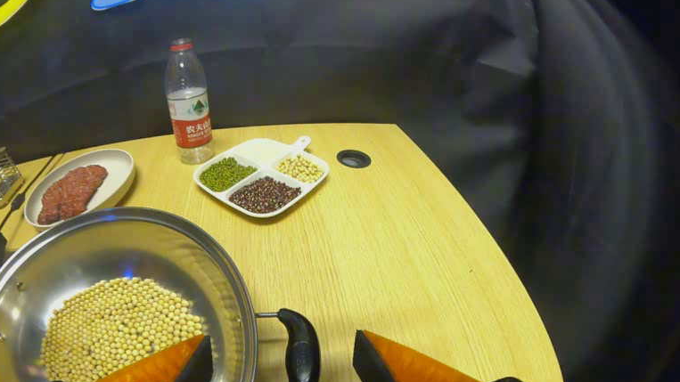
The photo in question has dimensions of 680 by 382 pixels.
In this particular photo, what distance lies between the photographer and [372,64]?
499mm

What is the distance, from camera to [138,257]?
21.6 centimetres

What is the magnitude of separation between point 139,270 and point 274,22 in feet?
1.548

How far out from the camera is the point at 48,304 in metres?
0.149

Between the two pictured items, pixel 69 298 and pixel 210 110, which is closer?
pixel 69 298

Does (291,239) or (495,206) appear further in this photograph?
(495,206)

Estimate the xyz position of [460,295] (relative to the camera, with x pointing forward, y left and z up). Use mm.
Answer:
(267, -134, -118)

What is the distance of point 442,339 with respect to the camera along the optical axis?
22.2 centimetres

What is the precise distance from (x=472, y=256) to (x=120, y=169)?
0.533 meters

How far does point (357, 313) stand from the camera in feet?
0.777

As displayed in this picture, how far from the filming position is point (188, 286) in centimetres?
20.8

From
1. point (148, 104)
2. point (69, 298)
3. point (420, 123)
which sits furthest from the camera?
point (420, 123)

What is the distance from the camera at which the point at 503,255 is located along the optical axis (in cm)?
32.4

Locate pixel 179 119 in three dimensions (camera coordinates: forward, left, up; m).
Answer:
(0.355, 0.223, 0.125)

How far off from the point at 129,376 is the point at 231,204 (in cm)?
26.4

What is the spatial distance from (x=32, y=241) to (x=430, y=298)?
413mm

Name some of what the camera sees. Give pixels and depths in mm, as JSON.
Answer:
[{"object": "table", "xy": [400, 251], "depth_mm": 308}]

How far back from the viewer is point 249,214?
12.15 inches
